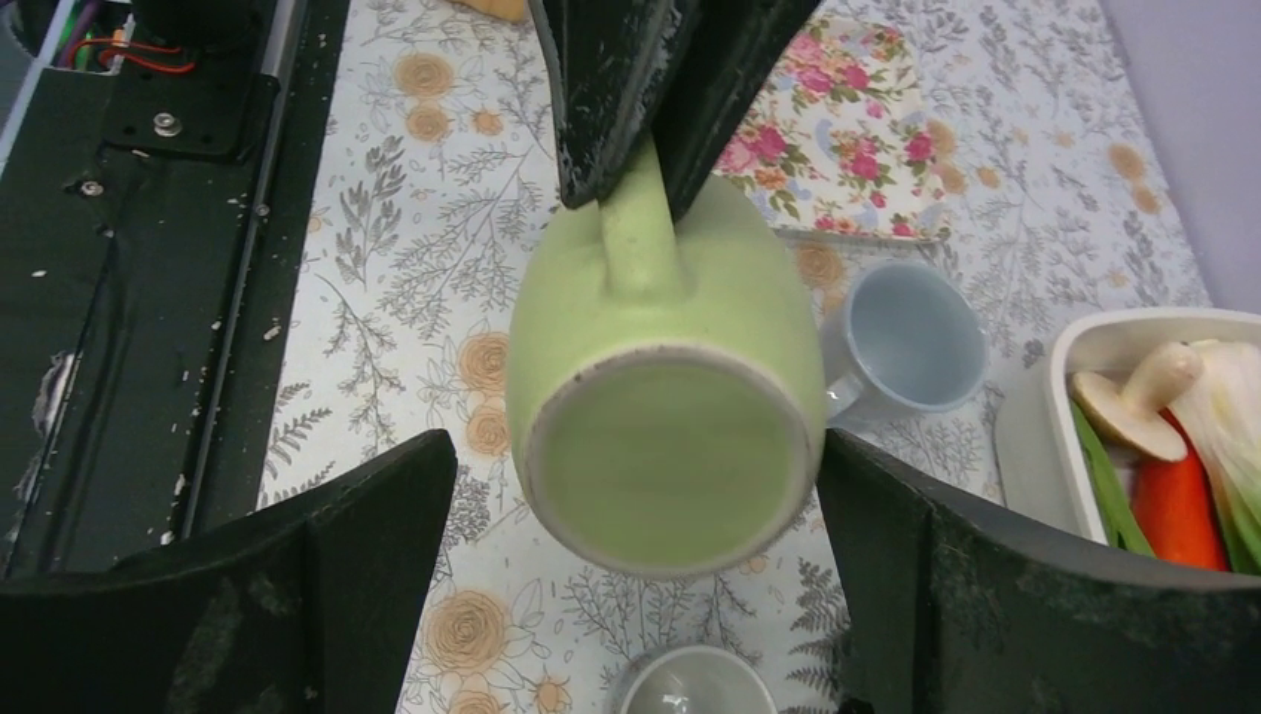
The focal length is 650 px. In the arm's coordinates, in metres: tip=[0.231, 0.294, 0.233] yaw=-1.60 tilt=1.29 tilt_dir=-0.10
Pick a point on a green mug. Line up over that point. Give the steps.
Green mug: at (668, 409)
Where the gripper would land: (633, 443)
Error right in the image ≈ -0.003 m
Error up in the image ≈ -0.004 m
Image right, in the arm's axes = (cos(yaw), sin(yaw)) = (cos(-1.60), sin(-1.60)) = (-0.029, -1.000)
Image up, in the arm's axes = (-sin(yaw), cos(yaw)) = (1.000, -0.029)
Move = error right × image right + error up × image up = -0.003 × (-0.029, -1.000) + (-0.004) × (1.000, -0.029) = (-0.004, 0.003) m
New position = tip + move = (0.231, 0.294) + (-0.004, 0.003) = (0.227, 0.297) m
Length of the move = √((-0.004)² + 0.003²) = 0.005 m
Lined up before the move (within 0.02 m)? 0.005 < 0.02, so yes
